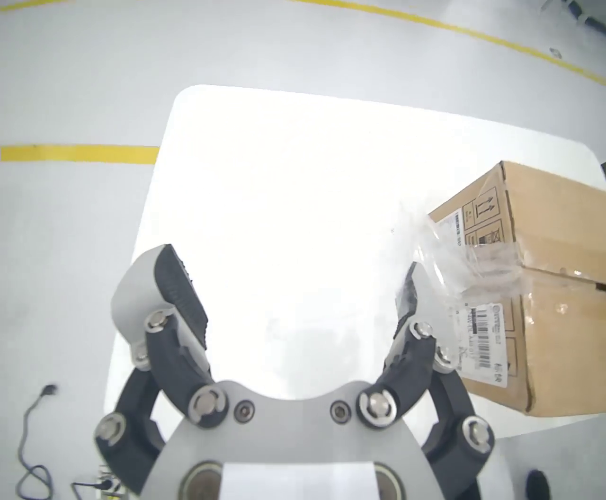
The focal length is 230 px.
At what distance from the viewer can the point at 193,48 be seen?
1.255 meters

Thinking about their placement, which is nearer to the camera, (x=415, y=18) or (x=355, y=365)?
(x=355, y=365)

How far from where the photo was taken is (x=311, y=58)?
1308 mm

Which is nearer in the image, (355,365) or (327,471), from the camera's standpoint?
(327,471)

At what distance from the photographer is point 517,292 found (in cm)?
19.6

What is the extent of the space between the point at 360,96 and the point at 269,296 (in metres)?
1.403

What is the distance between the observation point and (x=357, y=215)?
1.163 ft

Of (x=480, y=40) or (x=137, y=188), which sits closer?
(x=137, y=188)

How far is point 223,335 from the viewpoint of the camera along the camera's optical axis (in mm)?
309

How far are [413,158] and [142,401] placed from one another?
452 mm

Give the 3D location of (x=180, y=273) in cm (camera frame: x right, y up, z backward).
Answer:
(-5.4, -1.0, -10.6)

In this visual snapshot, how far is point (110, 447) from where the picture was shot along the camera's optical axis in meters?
0.060

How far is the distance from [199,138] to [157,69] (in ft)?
4.308

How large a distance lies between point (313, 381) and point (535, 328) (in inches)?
9.52

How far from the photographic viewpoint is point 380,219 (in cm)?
35.3

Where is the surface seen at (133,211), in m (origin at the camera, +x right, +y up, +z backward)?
(-0.744, 0.189, -1.016)

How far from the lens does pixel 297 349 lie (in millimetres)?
306

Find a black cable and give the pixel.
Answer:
(25,426)
